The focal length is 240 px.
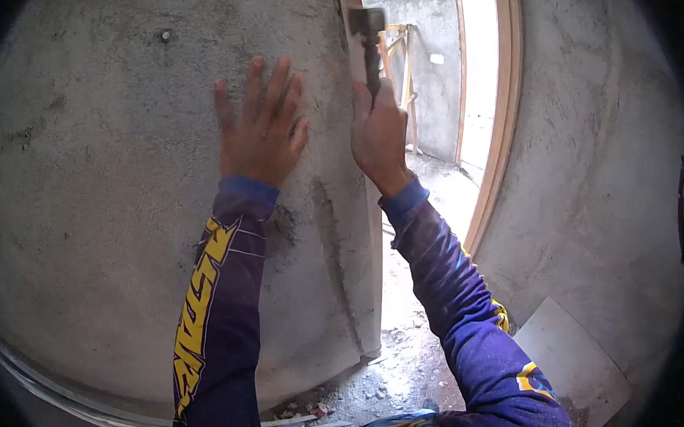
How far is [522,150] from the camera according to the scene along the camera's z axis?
83.7 centimetres

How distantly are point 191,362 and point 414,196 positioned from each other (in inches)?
13.08

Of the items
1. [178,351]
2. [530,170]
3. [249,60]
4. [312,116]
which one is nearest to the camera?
[178,351]

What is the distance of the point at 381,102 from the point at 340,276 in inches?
17.91

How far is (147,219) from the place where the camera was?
0.849 ft

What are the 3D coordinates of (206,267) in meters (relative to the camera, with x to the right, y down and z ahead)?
(-0.163, 0.067, 0.253)

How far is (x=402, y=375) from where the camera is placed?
1207 millimetres

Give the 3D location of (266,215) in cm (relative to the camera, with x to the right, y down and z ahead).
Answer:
(-9.8, 0.3, 30.5)

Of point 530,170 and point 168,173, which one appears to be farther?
point 530,170

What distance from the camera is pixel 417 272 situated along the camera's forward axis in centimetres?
30.7

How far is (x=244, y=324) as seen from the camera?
0.272 meters

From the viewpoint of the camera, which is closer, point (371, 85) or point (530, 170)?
point (371, 85)

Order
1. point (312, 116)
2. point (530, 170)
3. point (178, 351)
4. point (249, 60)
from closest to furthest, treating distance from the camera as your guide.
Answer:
point (178, 351) < point (249, 60) < point (312, 116) < point (530, 170)

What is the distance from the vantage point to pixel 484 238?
49.13 inches

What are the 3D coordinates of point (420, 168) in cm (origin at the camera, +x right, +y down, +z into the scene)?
(91.0, -51.5, 265.1)

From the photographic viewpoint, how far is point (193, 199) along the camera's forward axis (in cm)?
29.0

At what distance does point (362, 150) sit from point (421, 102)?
2552 mm

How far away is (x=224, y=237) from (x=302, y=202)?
16.7 cm

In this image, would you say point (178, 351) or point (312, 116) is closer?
point (178, 351)

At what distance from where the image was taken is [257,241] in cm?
29.8

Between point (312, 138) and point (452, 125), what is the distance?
2.394m

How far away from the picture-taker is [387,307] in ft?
4.755

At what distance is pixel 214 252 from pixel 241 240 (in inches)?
1.52
